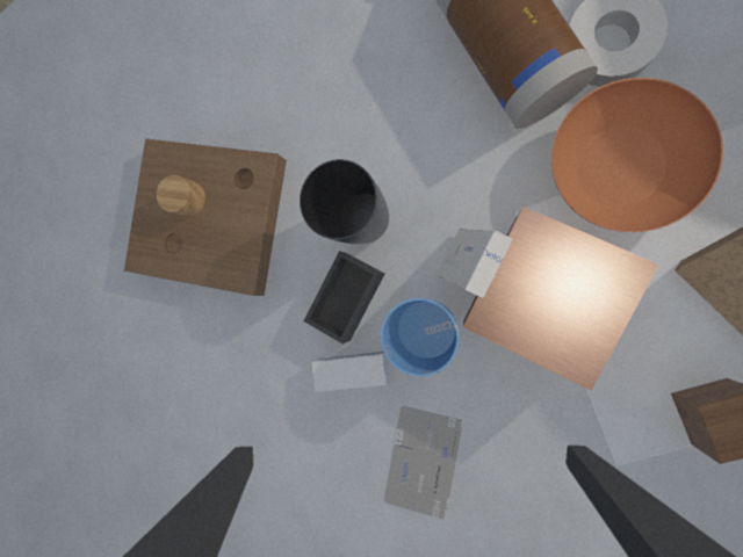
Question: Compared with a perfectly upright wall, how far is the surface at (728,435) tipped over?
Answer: around 90°

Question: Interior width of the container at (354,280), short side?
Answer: around 1.3 in

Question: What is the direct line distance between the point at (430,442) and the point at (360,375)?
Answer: around 3.3 in

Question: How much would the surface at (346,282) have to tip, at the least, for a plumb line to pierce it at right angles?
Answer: around 0°

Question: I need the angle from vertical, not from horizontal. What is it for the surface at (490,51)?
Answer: around 37°

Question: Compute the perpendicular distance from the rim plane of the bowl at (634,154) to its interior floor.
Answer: around 1.1 in

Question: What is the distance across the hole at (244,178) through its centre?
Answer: around 0.8 in

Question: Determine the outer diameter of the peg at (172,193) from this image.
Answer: around 1.3 in

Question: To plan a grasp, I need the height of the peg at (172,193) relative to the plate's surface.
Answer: around 0.9 in

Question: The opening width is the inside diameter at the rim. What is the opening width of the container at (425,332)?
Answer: around 2.1 in

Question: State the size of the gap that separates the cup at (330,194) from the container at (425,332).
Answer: around 2.2 in

